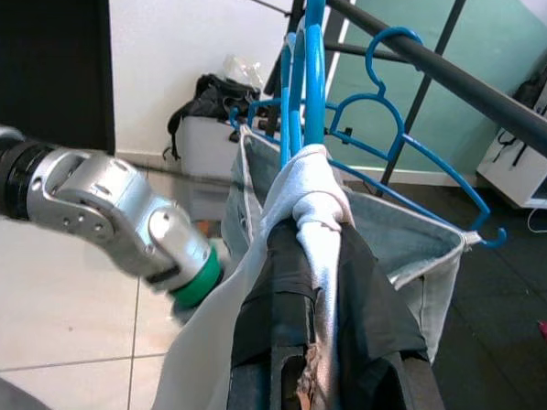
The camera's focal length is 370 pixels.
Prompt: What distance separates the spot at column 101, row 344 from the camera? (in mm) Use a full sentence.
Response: The spot at column 101, row 344 is at a depth of 939 mm.

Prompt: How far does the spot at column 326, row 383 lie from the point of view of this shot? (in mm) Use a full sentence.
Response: The distance from the camera to the spot at column 326, row 383 is 64 mm.

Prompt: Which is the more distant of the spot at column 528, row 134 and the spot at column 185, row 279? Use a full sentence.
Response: Of the spot at column 528, row 134 and the spot at column 185, row 279, the more remote from the camera is the spot at column 185, row 279.

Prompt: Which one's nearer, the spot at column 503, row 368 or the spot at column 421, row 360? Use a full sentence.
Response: In the comparison between the spot at column 503, row 368 and the spot at column 421, row 360, the closer to the camera is the spot at column 421, row 360.

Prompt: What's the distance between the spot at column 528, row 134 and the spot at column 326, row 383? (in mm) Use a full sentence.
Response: Going straight from the spot at column 528, row 134 to the spot at column 326, row 383 covers 148 mm.

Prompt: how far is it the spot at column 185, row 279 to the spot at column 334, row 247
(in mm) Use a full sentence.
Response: As the crow flies, the spot at column 185, row 279 to the spot at column 334, row 247 is 234 mm.

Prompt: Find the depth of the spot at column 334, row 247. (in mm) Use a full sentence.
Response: The camera's distance to the spot at column 334, row 247 comes out to 79 mm.

